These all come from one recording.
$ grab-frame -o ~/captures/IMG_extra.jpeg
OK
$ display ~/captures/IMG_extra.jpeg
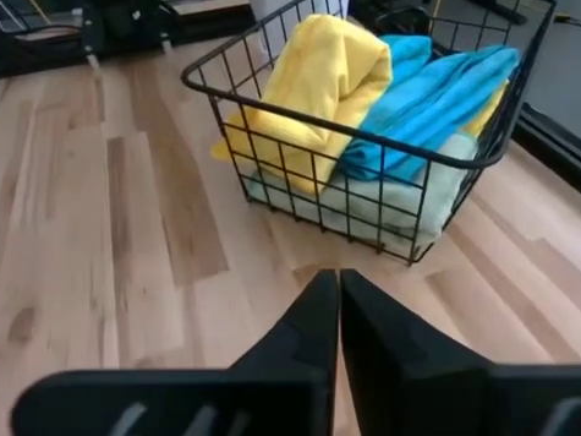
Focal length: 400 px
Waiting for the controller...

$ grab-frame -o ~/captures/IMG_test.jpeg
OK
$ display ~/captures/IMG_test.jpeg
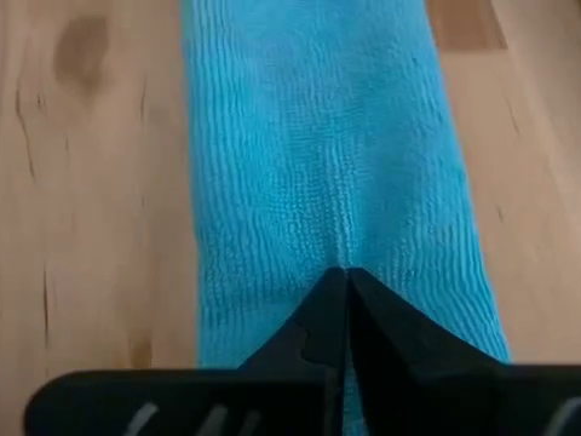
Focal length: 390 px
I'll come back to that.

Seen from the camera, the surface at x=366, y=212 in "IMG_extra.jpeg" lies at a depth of 12 inches.
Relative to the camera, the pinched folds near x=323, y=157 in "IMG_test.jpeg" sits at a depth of 4 inches.
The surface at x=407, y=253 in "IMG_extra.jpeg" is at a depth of 12 inches.
